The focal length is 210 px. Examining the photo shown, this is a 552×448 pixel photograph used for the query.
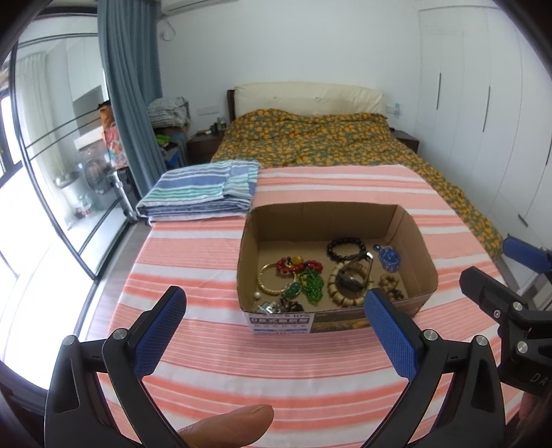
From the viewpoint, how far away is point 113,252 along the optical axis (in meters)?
1.458

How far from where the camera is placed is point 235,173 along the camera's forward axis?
58.8 cm

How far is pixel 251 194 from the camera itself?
517 millimetres

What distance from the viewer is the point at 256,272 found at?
1.221ft

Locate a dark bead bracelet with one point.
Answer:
(346, 247)

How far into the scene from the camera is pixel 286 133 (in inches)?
71.84

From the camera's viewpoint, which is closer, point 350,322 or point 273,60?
point 350,322

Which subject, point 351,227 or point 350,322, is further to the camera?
point 351,227

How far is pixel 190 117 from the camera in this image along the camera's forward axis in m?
2.119

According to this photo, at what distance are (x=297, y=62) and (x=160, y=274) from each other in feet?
7.707

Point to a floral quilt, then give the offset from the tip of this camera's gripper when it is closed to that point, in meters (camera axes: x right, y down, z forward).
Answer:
[311, 138], offset (0.332, -0.849, 1.654)

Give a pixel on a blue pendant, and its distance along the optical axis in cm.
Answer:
[390, 256], 36.7 cm

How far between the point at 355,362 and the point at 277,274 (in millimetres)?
200

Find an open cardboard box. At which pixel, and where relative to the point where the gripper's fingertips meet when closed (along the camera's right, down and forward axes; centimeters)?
(419, 265), offset (24.7, 2.8, 16.6)

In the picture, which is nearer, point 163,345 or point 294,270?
point 163,345

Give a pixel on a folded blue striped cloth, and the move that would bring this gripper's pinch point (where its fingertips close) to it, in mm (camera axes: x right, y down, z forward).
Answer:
[204, 193], offset (-176, -123, 380)

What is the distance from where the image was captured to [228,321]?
1.006 feet

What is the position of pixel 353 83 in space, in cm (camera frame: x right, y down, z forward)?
(89.1, -162.6, 187.6)

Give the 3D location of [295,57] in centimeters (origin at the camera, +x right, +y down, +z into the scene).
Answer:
(22.8, -180.6, 170.4)

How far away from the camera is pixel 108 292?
1.168m

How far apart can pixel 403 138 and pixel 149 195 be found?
2561 mm

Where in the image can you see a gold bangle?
(267,281)

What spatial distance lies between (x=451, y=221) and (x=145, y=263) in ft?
2.576
